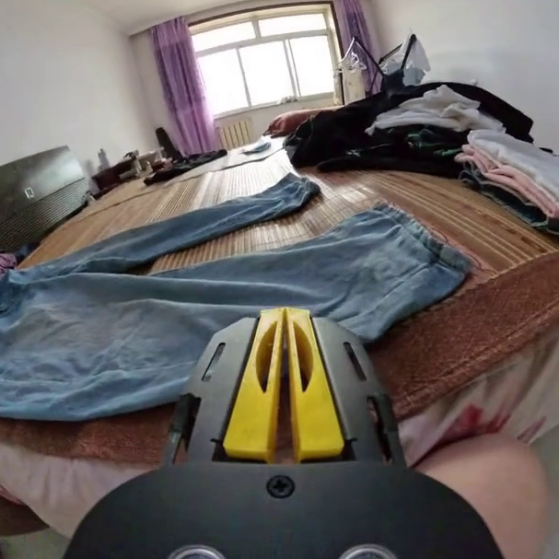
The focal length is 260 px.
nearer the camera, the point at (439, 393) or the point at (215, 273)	the point at (439, 393)
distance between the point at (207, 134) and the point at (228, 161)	3.23 metres
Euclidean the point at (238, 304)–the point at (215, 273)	0.09 metres
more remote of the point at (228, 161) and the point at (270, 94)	the point at (270, 94)
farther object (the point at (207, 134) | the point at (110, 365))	the point at (207, 134)
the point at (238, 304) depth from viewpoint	0.30 metres
